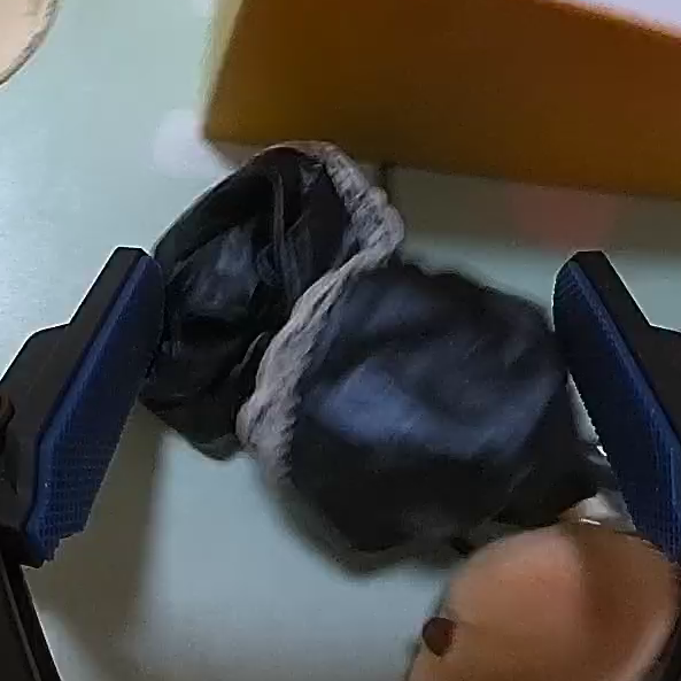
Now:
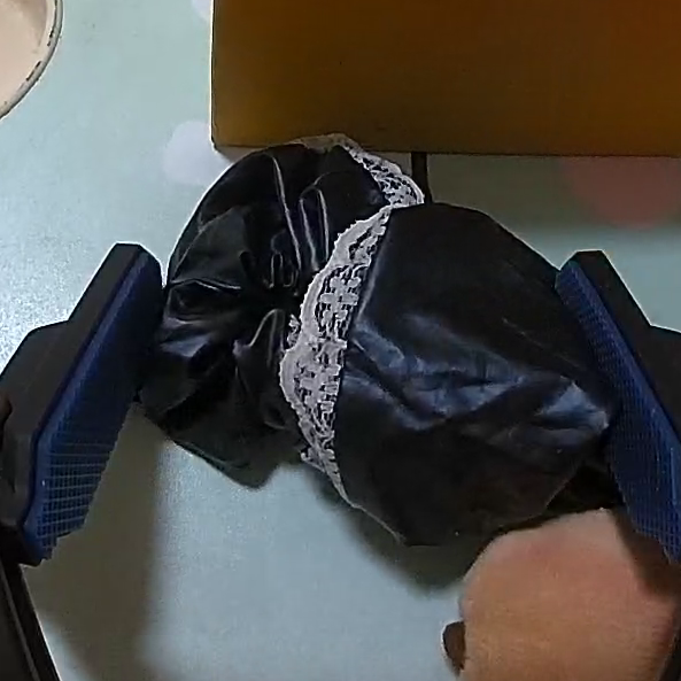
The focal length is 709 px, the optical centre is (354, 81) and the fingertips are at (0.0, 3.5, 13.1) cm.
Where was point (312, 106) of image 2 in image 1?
[303, 119]
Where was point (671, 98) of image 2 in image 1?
[617, 154]
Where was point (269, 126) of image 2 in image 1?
[257, 128]
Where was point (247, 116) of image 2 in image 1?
[239, 118]
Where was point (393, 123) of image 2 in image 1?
[371, 141]
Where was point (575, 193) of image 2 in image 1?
[519, 218]
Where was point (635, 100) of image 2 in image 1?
[585, 151]
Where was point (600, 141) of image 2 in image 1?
[548, 176]
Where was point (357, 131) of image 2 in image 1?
[338, 141]
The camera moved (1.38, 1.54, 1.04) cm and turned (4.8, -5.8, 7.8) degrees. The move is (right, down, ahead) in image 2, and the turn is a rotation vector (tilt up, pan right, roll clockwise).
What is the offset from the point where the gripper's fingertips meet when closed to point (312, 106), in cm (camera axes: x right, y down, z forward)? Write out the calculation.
Same point in image 1: (303, 119)
Lens distortion: small
Without the rotation = (303, 119) rotated by (-4.8, 5.8, -7.8) degrees = (384, 180)
Shift in y = 180 - 106 = 74 px
Pixels from centre = 180 - 81 = 99 px
Depth = (focal length * move down - pixels from centre * move ahead) / shift = (709 * 1.54 - 99 * 1.04) / 74 = (1091.86 - 102.96) / 74 = 988.9 / 74 = 13.4 cm
Right of the camera = (x - centre x) * depth / focal length = (312 - 354) * 13.4 / 709 = -0.8 cm
Down from the camera = (y - centre y) * depth / focal length = (106 - 81) * 13.4 / 709 = 0.5 cm
From the fingertips = (right, down, depth) - fingertips = (-0.8, 0.5, 13.4) - (0.0, 3.5, 13.1) = (-0.8, -3.0, 0.3) cm
Between the fingers? no
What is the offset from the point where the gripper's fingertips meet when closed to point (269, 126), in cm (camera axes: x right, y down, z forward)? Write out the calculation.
Same point in image 1: (257, 128)
Lens distortion: small
Without the rotation = (257, 128) rotated by (-4.8, 5.8, -7.8) degrees = (340, 195)
Shift in x = 340 - 269 = 71 px
Pixels from centre = 340 - 354 = -14 px
Depth = (focal length * move right - pixels from centre * move ahead) / shift = (709 * 1.38 - (-14) * 1.04) / 71 = (978.42 - (-14.56)) / 71 = 992.98 / 71 = 14.0 cm
Right of the camera = (x - centre x) * depth / focal length = (269 - 354) * 14.0 / 709 = -1.7 cm
Down from the camera = (y - centre y) * depth / focal length = (126 - 81) * 14.0 / 709 = 0.9 cm
From the fingertips = (right, down, depth) - fingertips = (-1.7, 0.9, 14.0) - (0.0, 3.5, 13.1) = (-1.7, -2.6, 0.9) cm
Between the fingers? no
